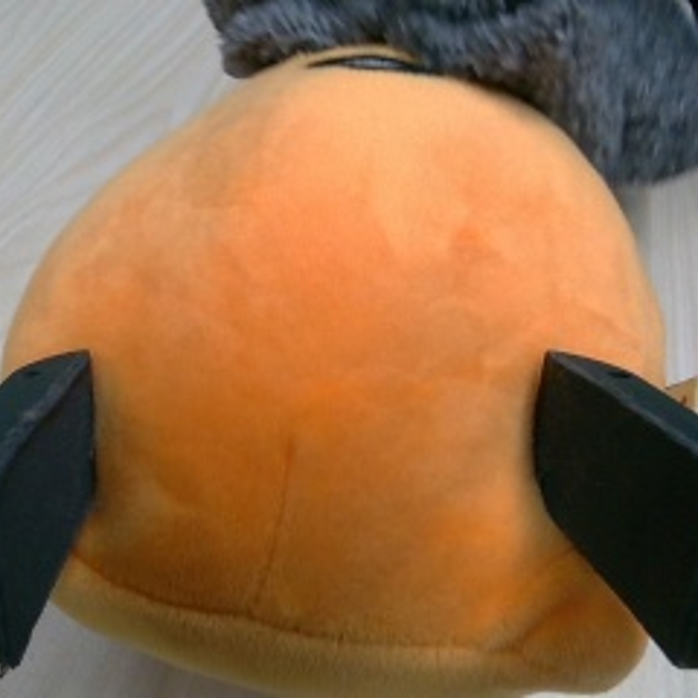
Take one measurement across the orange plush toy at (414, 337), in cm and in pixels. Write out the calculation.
Physical span ≈ 10.3 cm
Opposite edges: (33, 276), (662, 377)
Span in pixels = √((662 − 33)² + (377 − 276)²) = 637 px
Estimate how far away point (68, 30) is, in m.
0.347
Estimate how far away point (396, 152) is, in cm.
9.4
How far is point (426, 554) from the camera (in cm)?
8.4
